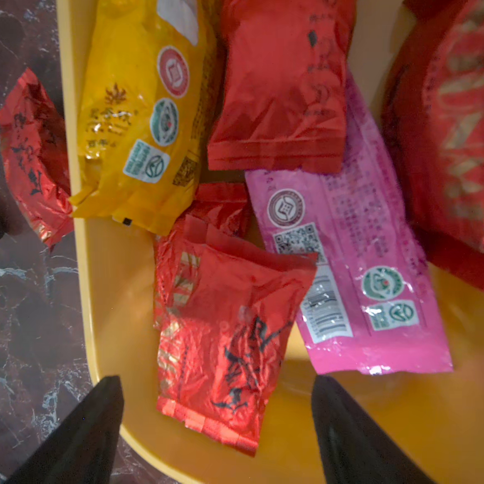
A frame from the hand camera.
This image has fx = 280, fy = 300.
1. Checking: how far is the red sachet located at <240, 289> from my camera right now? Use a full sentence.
Looking through the camera, the red sachet located at <240, 289> is about 10.9 cm away.
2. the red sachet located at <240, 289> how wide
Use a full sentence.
The red sachet located at <240, 289> measures 5.0 cm across.
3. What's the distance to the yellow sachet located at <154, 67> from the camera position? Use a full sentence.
The yellow sachet located at <154, 67> appears at a camera distance of 9.2 cm.
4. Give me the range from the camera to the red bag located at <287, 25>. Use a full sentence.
The camera is separated from the red bag located at <287, 25> by 9.9 cm.
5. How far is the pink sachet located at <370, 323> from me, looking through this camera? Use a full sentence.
In this image, the depth of the pink sachet located at <370, 323> is roughly 11.3 cm.
